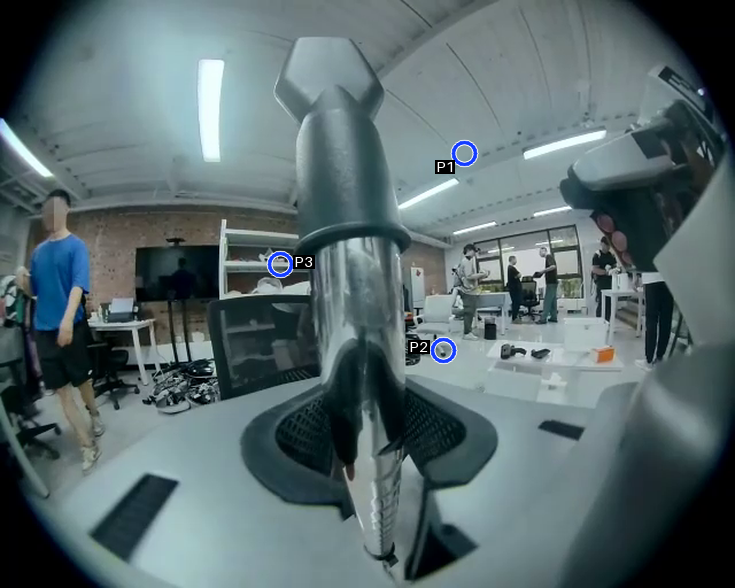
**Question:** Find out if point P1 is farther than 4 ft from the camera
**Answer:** Yes.

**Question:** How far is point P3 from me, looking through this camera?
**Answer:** 8.0 ft.

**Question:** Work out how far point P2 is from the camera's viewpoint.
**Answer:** 8.1 ft.

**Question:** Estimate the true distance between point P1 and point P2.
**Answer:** 10.2 ft.

